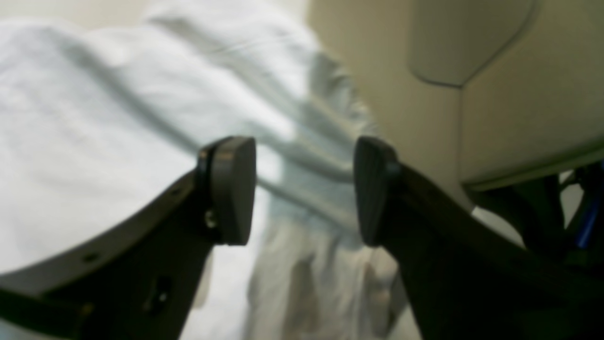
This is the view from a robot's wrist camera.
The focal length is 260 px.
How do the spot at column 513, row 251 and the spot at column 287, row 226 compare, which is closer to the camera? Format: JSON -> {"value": "spot at column 513, row 251"}
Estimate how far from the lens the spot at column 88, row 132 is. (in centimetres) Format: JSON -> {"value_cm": 24.5}
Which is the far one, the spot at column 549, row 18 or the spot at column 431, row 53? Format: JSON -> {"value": "spot at column 431, row 53"}
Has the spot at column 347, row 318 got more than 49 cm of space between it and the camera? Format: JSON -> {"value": false}
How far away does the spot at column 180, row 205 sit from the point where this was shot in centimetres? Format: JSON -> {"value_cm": 7.5}
